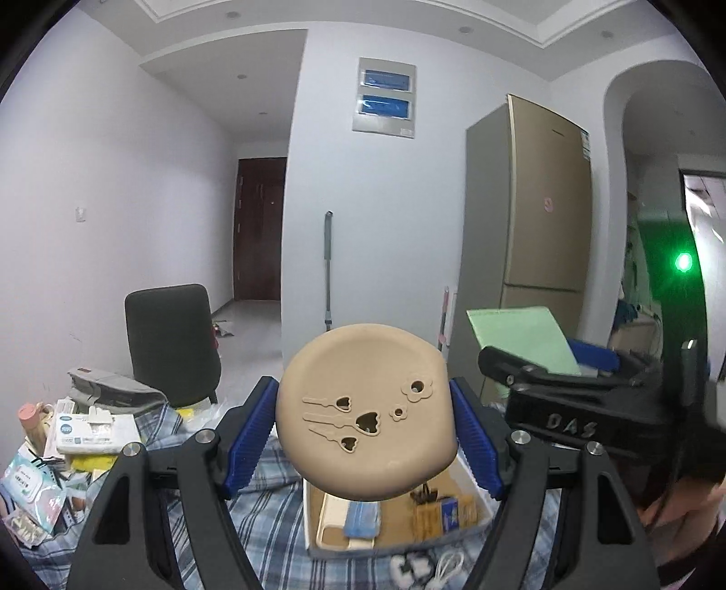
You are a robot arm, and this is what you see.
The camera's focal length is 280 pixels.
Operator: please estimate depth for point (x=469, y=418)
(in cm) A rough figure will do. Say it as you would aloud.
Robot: Eight centimetres.
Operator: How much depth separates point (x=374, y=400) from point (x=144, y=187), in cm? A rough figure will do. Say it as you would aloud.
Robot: One hundred forty-three centimetres.
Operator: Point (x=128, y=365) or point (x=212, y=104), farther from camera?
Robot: Point (x=212, y=104).
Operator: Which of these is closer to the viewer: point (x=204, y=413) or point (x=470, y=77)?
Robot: Point (x=204, y=413).
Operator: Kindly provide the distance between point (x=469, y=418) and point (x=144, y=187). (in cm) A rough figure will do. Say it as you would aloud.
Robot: Two hundred forty-five centimetres.
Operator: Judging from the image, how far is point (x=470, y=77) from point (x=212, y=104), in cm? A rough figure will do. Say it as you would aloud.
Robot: Two hundred forty-four centimetres.
